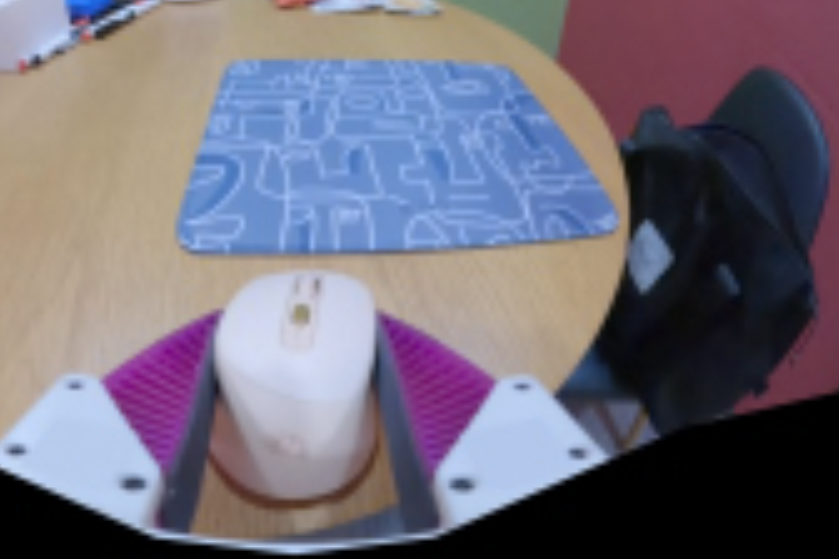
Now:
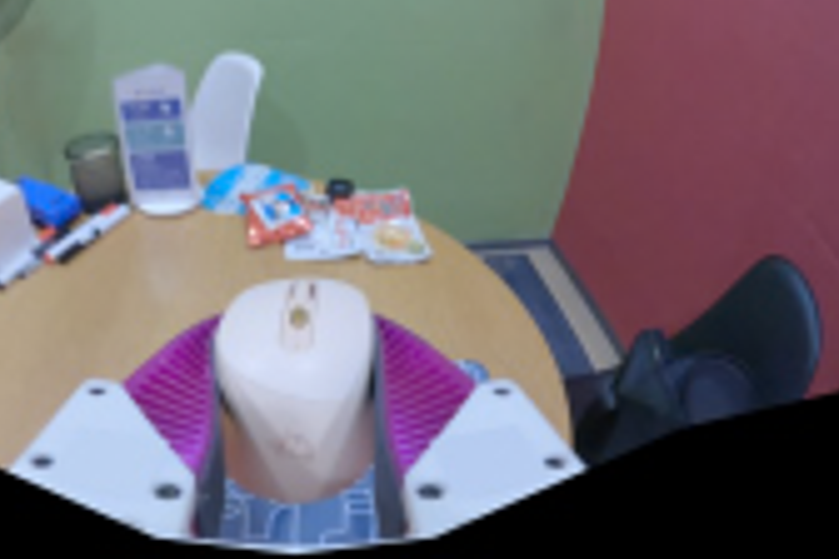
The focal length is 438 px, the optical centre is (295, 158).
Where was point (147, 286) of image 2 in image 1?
[187, 36]
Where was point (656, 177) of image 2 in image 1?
[643, 30]
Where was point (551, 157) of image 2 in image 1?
[541, 16]
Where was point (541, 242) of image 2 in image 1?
hidden
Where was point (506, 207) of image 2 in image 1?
hidden
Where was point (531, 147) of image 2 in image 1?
[521, 5]
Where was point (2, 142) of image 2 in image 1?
hidden
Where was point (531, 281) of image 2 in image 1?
hidden
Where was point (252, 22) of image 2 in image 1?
out of view
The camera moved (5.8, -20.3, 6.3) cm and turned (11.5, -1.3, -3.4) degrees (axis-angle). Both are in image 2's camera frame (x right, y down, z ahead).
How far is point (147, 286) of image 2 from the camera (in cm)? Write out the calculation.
Match in image 1: (187, 36)
Lens distortion: too large to triangulate
Depth ≈ 47.7 cm
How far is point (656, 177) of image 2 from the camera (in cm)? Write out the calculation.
Match in image 1: (643, 30)
Lens distortion: too large to triangulate
Depth ≈ 103.8 cm
